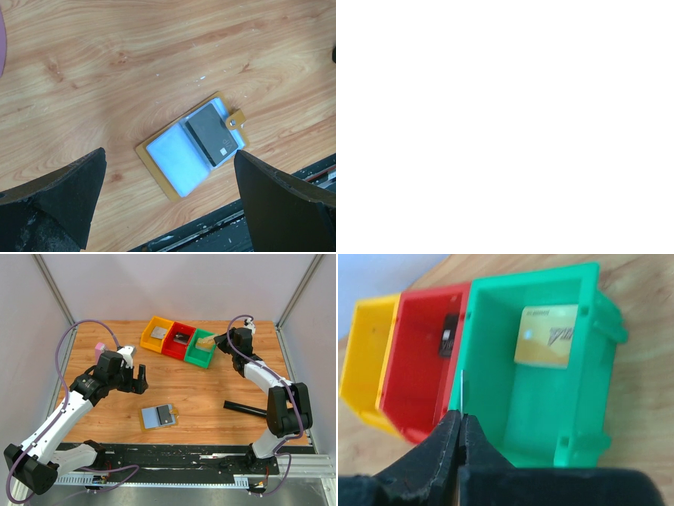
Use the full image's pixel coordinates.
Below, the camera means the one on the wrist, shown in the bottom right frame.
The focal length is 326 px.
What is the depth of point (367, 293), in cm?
53.7
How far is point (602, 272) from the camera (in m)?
0.299
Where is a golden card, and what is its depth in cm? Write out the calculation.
Pixel: (547, 337)
Opposite edges: (540, 366), (550, 305)
Apparent size = √((550 - 540)² + (366 - 305)²) = 62 px
True size ≈ 5.7 cm
Distance from the camera = focal length × true size / apparent size = 326 × 5.7 / 62 = 30.0 cm
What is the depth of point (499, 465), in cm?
8.6
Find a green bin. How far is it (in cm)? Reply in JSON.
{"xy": [535, 419], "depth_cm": 31.8}
